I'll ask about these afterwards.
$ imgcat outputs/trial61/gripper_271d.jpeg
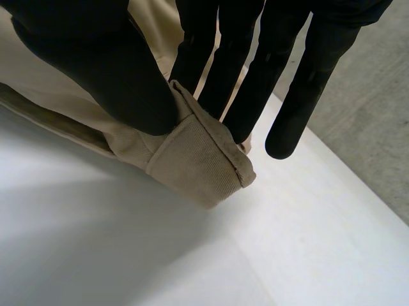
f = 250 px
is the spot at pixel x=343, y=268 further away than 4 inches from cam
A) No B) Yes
B) Yes
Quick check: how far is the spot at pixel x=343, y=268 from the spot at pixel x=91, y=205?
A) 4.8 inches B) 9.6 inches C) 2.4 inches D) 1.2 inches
B) 9.6 inches
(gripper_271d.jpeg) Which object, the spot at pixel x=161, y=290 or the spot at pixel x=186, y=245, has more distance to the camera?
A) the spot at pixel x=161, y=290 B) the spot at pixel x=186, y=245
B) the spot at pixel x=186, y=245
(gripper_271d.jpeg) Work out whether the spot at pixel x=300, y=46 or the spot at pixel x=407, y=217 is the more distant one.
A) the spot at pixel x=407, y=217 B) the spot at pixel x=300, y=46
B) the spot at pixel x=300, y=46
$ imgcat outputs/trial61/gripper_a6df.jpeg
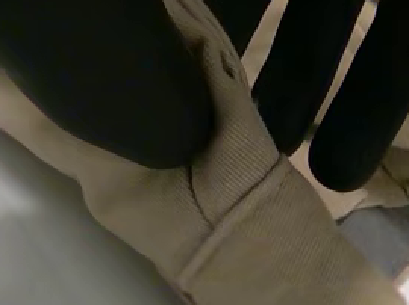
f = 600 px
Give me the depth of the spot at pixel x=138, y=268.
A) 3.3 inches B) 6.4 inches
B) 6.4 inches
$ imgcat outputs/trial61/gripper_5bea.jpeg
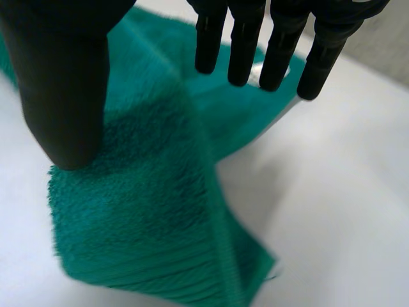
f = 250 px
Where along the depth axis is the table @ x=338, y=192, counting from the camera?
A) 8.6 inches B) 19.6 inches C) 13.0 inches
A) 8.6 inches
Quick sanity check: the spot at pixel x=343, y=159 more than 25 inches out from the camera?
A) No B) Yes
A) No
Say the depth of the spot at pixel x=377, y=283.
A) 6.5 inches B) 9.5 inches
A) 6.5 inches
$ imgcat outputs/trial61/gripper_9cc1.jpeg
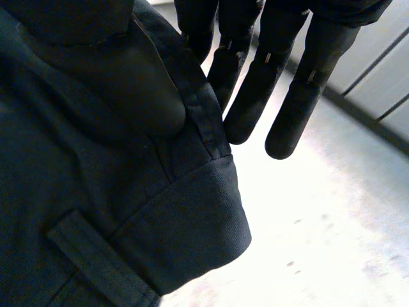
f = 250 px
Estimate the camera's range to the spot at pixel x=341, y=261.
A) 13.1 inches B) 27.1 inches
B) 27.1 inches
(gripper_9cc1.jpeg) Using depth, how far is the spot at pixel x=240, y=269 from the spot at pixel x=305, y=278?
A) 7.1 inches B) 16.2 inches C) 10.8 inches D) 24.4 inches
A) 7.1 inches
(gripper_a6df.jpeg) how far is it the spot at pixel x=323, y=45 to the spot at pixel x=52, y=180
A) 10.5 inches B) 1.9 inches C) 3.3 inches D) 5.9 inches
C) 3.3 inches
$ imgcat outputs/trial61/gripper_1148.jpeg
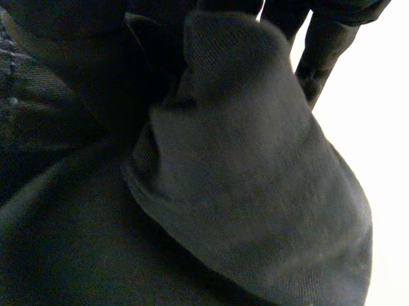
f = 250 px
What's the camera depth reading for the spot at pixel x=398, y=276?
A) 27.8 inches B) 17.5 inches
B) 17.5 inches
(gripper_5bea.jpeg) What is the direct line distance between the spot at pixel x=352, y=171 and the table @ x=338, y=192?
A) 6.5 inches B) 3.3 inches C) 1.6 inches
C) 1.6 inches
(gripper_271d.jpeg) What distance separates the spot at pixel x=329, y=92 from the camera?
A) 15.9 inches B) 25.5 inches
B) 25.5 inches
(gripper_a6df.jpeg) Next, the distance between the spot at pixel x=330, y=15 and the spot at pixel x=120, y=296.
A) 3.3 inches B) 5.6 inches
A) 3.3 inches
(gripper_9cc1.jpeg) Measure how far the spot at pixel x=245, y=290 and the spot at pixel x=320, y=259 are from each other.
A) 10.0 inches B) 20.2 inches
A) 10.0 inches
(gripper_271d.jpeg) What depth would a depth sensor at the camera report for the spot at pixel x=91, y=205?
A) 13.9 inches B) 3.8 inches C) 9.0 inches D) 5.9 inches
D) 5.9 inches
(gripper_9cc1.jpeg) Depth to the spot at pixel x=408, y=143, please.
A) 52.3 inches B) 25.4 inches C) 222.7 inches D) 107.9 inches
A) 52.3 inches
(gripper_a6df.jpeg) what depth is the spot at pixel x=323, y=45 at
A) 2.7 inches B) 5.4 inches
B) 5.4 inches
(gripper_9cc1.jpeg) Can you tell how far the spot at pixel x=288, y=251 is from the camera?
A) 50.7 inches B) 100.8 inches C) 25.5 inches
C) 25.5 inches
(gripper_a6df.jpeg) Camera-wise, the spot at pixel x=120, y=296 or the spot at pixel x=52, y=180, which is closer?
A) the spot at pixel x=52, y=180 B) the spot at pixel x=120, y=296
B) the spot at pixel x=120, y=296
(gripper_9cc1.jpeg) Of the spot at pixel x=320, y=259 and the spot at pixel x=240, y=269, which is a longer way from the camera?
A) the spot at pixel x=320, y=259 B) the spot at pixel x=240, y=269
A) the spot at pixel x=320, y=259
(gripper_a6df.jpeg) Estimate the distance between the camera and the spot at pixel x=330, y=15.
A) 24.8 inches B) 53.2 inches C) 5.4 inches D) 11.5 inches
C) 5.4 inches
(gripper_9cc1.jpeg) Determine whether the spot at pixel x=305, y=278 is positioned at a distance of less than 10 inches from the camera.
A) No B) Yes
A) No
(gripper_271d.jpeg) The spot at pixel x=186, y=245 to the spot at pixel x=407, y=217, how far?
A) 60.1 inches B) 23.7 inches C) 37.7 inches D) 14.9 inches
B) 23.7 inches
